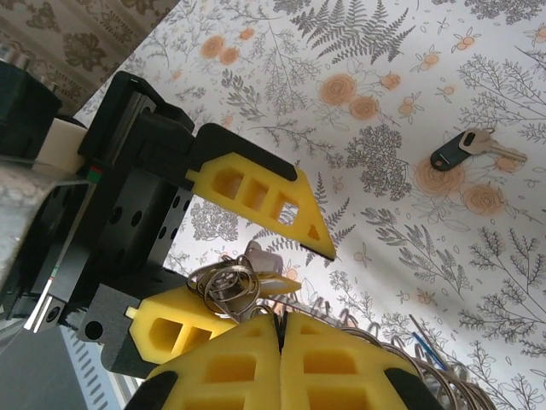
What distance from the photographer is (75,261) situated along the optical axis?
0.360 feet

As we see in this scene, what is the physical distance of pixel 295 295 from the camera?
12.52 inches

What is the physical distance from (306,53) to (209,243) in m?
0.258

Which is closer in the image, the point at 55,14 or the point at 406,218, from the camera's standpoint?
the point at 406,218

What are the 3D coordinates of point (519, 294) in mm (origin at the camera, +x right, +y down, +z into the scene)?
(187, 68, 252)

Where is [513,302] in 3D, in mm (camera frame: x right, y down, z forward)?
(182, 75, 252)

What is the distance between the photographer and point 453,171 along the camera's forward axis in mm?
298

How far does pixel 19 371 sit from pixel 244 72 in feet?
1.605

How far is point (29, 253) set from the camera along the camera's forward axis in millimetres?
107

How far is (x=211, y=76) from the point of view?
0.461 metres

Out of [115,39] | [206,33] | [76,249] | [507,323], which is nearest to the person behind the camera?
[76,249]

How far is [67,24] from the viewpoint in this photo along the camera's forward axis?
544 mm

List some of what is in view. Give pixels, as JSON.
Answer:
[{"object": "keyring", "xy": [394, 349]}]

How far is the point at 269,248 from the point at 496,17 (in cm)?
32.3

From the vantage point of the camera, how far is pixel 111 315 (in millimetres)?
114

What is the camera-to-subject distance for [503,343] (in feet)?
0.808

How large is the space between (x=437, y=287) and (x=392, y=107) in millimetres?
181

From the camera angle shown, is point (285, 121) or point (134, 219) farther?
point (285, 121)
